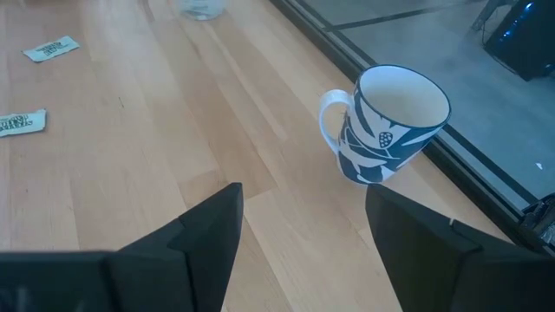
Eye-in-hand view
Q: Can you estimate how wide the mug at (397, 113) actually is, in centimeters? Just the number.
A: 12.0
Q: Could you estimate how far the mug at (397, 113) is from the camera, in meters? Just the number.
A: 0.299
